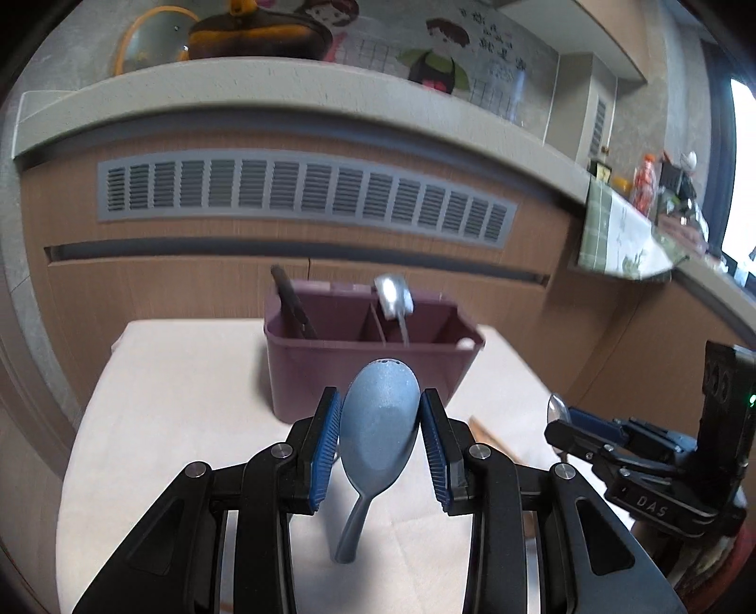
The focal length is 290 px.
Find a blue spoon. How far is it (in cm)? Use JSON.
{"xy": [378, 425], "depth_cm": 10.5}
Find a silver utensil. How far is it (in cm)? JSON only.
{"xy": [395, 295], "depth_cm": 28.0}
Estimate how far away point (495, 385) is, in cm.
36.5
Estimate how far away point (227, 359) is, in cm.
30.0
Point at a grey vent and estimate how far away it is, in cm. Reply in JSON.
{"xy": [303, 199], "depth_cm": 30.6}
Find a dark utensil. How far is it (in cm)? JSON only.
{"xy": [293, 302], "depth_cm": 24.6}
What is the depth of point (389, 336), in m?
0.283
